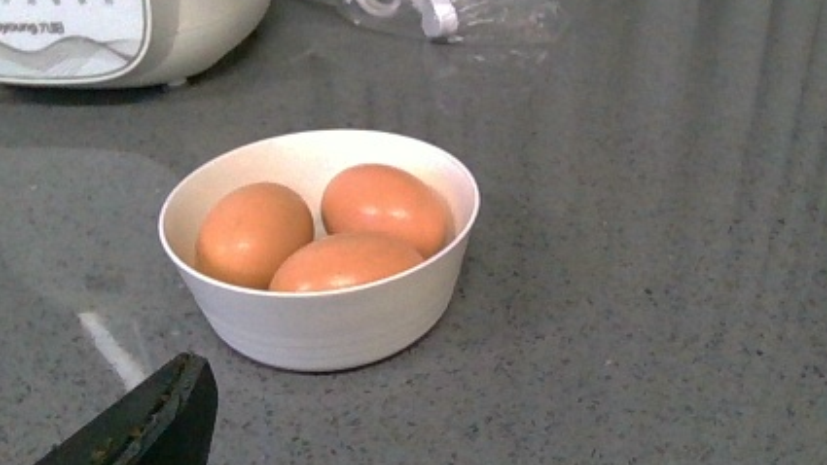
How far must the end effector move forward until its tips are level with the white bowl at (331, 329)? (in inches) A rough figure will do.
~5 inches.
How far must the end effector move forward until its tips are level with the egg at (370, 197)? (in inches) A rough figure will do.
~7 inches.
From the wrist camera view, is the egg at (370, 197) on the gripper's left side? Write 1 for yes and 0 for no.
1
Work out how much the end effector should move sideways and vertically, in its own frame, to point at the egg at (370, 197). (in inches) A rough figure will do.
Left: 2 inches, down: 3 inches.
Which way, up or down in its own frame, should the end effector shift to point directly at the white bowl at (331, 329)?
Down.
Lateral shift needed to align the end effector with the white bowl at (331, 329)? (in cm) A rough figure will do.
Left: 5 centimetres.
